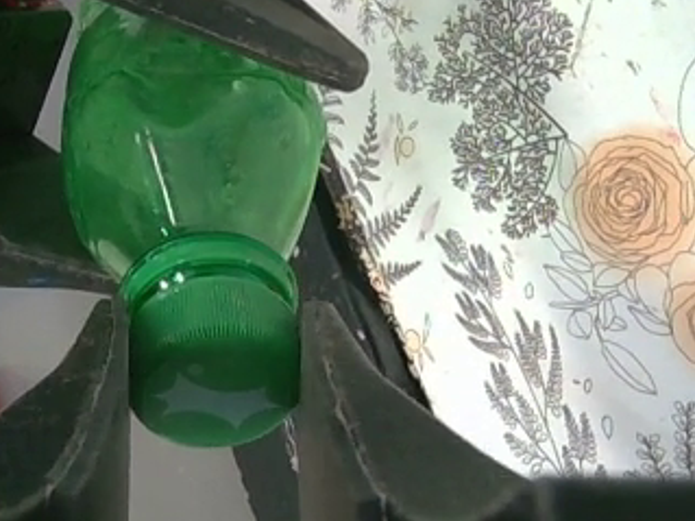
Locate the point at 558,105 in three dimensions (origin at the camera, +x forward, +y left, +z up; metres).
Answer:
(0.275, -0.065, 0.048)

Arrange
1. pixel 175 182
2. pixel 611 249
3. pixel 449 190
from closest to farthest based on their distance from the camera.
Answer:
1. pixel 175 182
2. pixel 611 249
3. pixel 449 190

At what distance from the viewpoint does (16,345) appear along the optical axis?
26.10 inches

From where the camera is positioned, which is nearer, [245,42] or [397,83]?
[245,42]

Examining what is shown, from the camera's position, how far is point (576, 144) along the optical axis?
0.272 meters

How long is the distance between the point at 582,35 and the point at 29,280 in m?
0.178

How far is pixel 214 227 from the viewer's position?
6.18 inches

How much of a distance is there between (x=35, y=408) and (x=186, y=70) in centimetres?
9.7

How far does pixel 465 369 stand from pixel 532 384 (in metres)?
0.028

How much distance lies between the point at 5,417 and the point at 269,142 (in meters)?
0.092

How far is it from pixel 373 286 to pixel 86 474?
28.1cm

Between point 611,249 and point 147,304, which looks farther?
point 611,249

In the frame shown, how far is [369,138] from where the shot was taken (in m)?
0.339

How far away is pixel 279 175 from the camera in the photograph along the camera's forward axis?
170 millimetres

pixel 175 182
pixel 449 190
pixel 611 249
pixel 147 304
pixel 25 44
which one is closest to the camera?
pixel 147 304

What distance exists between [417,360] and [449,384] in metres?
0.017

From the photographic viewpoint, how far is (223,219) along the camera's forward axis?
15.8 centimetres

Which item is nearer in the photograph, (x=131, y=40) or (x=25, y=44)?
(x=131, y=40)

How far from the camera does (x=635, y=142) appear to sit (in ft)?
0.847

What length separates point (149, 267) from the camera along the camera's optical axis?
0.476 feet

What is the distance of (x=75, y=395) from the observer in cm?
9.6

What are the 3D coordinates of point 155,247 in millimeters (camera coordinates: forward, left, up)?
(151, 34, 2)

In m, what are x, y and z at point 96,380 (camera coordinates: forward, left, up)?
(0.102, 0.030, -0.015)
